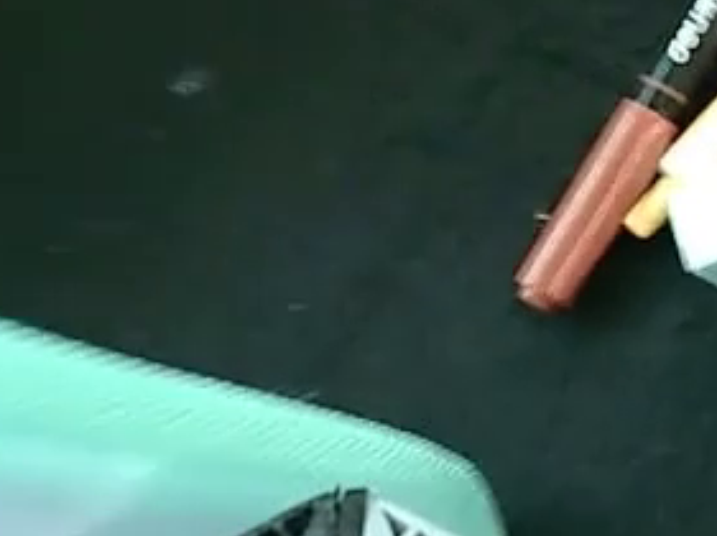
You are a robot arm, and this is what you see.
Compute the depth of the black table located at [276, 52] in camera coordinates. 12 in
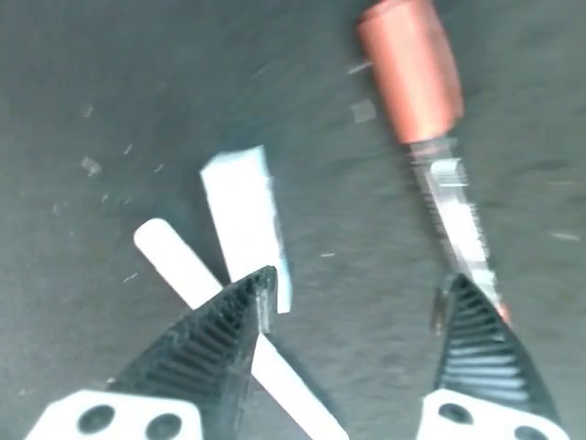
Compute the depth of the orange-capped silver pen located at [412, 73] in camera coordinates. 5 in
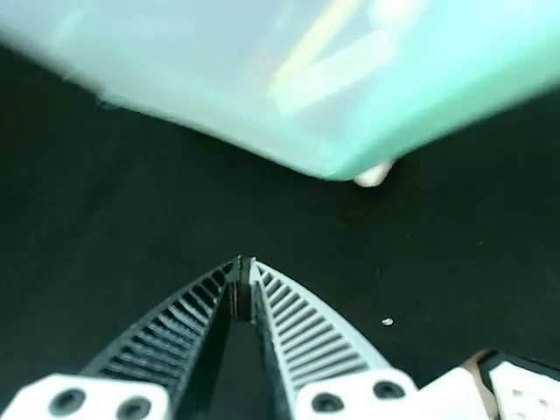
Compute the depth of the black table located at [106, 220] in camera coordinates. 10 in
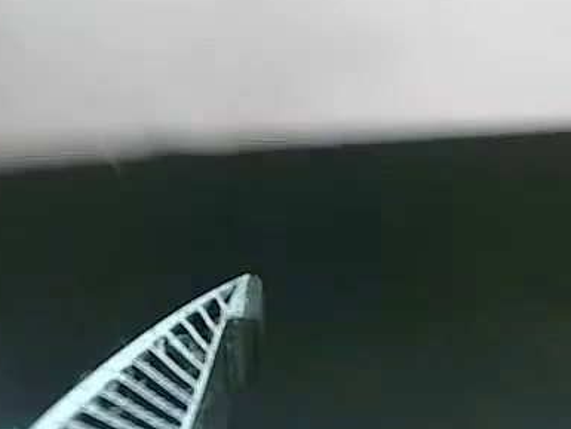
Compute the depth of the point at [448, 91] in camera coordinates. 17 in
